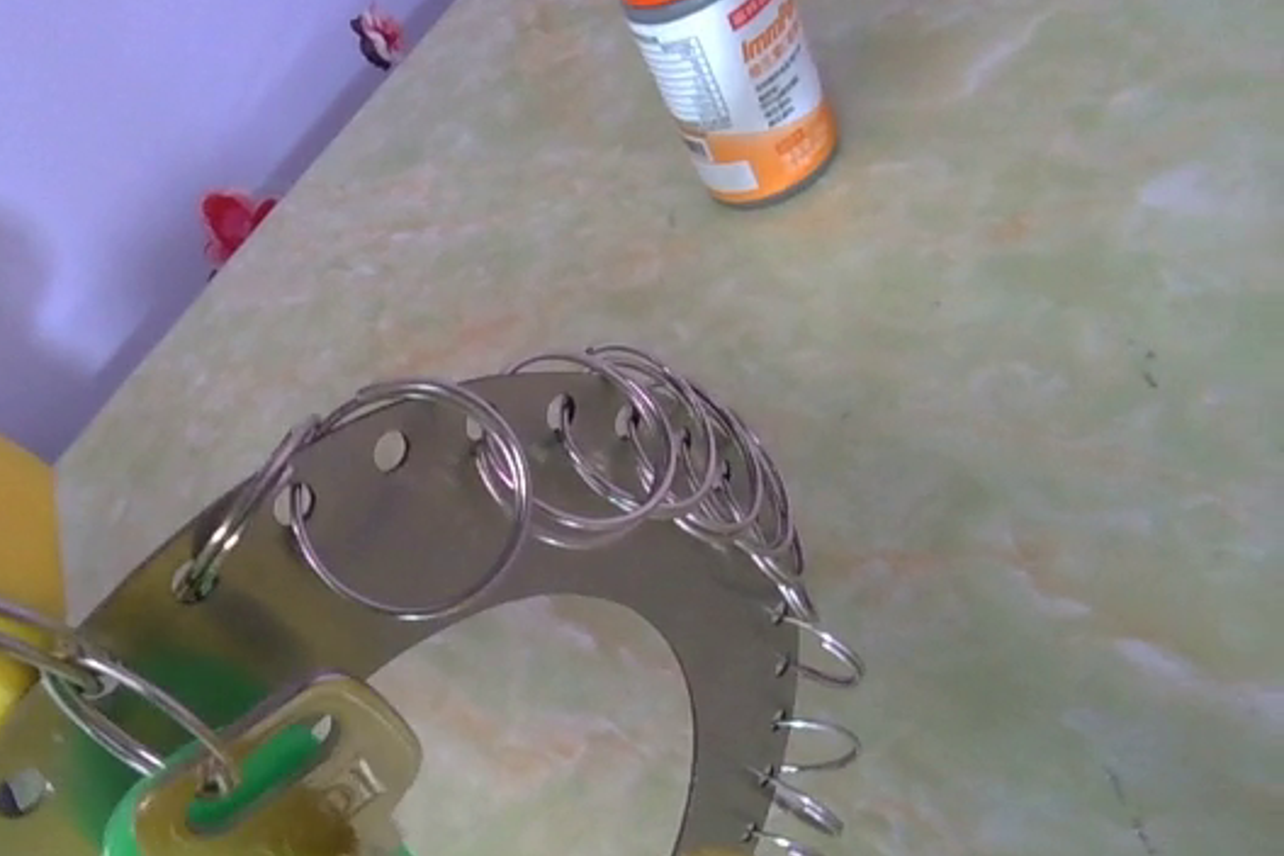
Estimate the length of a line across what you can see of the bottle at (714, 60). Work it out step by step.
Real span ~ 5.1 cm
Edge pixels: (657, 86), (802, 22)
Apparent span = sqrt((802 - 657)**2 + (86 - 22)**2) = 158 px
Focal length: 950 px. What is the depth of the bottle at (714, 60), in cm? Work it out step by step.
Depth = focal length * real span / apparent span = 950 * 5.1 / 158 = 30.7 cm
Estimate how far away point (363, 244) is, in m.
0.510
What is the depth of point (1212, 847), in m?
0.191
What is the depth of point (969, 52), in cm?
34.9
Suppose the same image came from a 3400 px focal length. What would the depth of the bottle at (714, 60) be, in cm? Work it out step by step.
Depth = focal length * real span / apparent span = 3400 * 5.1 / 158 = 109.7 cm
